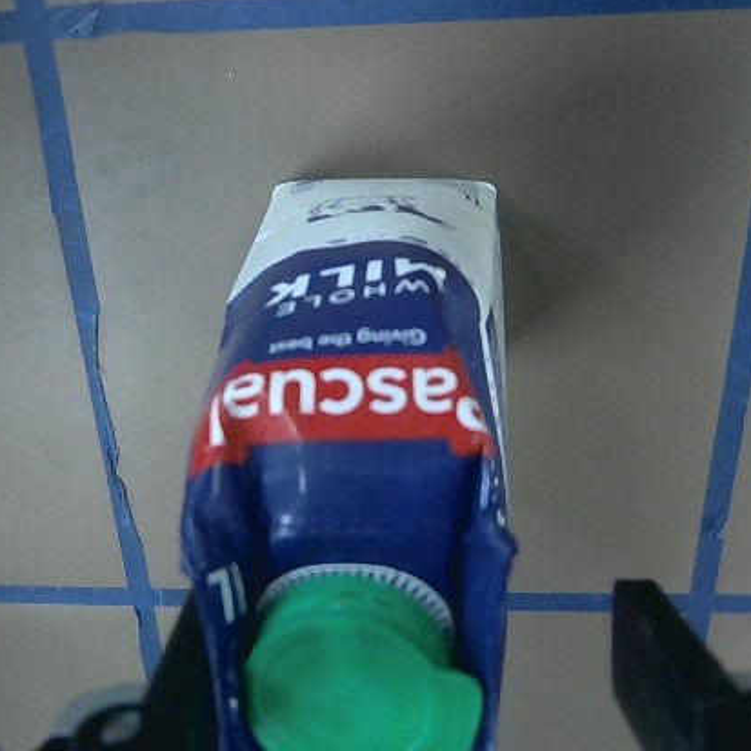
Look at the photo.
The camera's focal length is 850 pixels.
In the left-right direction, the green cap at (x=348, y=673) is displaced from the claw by 1.3 cm to the left.
